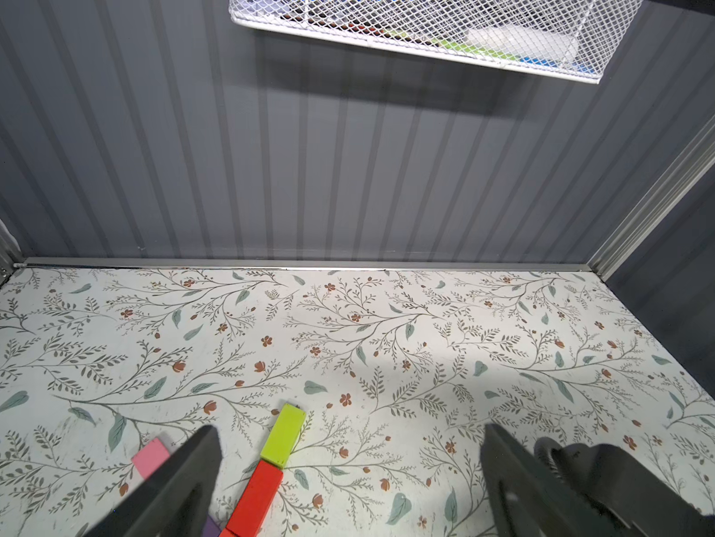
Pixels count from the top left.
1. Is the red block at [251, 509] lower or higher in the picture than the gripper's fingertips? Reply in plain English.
In the picture, the red block at [251, 509] appears lower than the gripper's fingertips.
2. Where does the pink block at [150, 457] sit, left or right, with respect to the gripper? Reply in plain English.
Aligning the TCP with the pink block at [150, 457] requires a shift to the left.
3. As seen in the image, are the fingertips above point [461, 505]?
Yes.
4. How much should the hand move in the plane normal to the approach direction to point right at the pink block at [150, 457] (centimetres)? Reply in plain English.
Aligning the claw with the pink block at [150, 457] in the gripper frame takes 21 centimetres left and 22 centimetres down.
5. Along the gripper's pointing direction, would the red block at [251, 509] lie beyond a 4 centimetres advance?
yes
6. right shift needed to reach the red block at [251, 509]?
no
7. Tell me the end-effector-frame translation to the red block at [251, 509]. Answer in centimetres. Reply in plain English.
The hand-frame displacement from the fingertips to the red block at [251, 509] is 10 centimetres left, 25 centimetres down and 10 centimetres forward.
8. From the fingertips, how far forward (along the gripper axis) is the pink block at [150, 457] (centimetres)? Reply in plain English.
The forward distance from the fingertips along the gripper's pointing direction to the pink block at [150, 457] is 14 centimetres.
